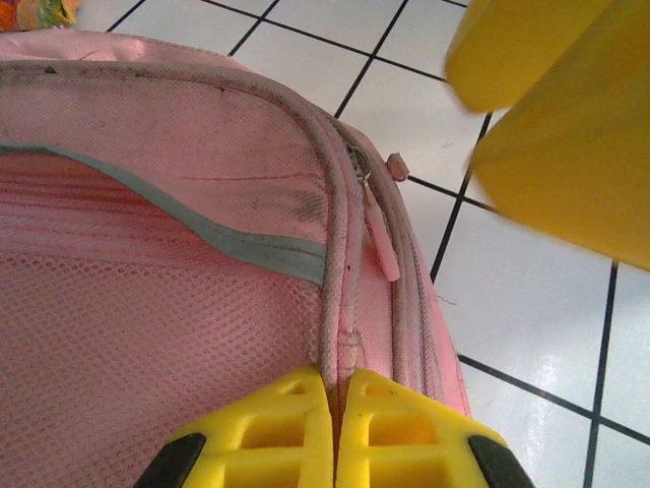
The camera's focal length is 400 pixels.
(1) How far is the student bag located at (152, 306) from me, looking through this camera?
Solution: 4.0 inches
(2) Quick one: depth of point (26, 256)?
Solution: 4.3 inches
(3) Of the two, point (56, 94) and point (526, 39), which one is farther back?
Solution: Point (56, 94)
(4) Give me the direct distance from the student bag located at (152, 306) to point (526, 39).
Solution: 4.2 inches
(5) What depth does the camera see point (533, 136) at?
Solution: 2.1 inches
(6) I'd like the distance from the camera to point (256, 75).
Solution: 4.3 inches
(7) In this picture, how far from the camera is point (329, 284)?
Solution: 3.5 inches
